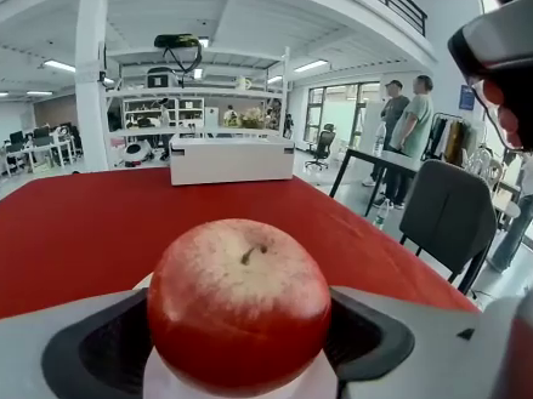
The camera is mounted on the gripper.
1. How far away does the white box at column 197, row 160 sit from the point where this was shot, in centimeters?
Looks like 32.3 centimeters.
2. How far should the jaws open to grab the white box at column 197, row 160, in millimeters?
84 millimeters
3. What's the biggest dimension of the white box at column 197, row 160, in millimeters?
241 millimeters, roughly.
